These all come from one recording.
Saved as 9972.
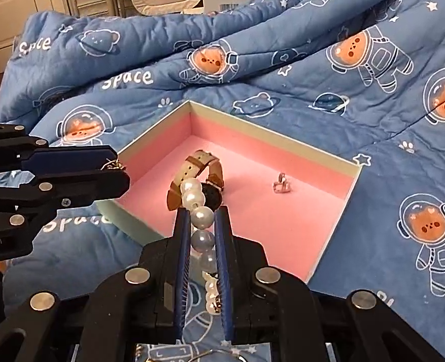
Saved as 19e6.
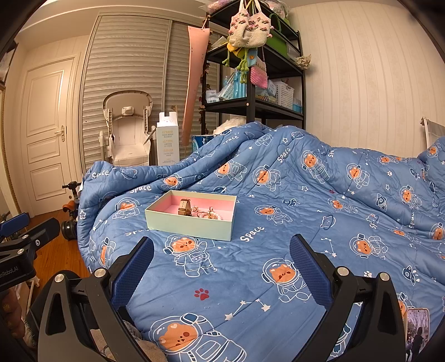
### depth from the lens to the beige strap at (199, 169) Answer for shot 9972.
25.4cm

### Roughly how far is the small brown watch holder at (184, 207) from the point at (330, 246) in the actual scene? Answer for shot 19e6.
35.1cm

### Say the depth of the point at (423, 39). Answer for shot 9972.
28.6cm

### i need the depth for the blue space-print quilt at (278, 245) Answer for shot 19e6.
33.1cm

